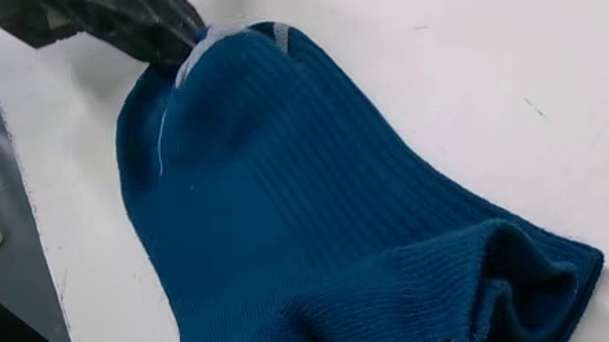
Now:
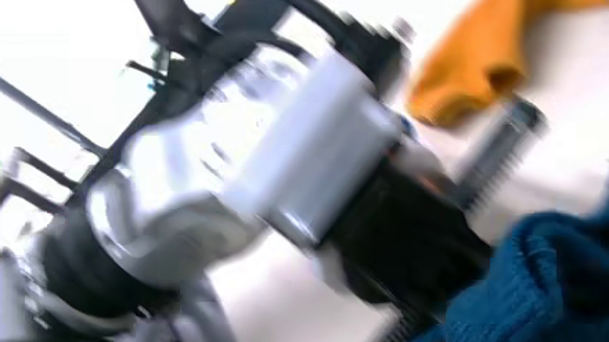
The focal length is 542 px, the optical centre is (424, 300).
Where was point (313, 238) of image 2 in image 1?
out of view
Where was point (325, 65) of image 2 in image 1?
out of view
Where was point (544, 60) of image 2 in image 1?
out of view
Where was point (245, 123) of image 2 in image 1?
out of view
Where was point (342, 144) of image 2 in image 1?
out of view
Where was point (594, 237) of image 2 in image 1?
on the gripper
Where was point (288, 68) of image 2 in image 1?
out of view
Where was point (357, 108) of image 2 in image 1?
out of view
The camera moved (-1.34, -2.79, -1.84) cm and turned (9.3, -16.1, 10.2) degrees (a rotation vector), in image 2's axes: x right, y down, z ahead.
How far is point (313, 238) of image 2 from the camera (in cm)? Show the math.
Match in image 1: out of view, so can't triangulate
Depth by eye: about 13.8 cm
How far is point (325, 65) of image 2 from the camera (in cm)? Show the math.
Match in image 1: out of view, so can't triangulate
Depth by eye: about 13.2 cm
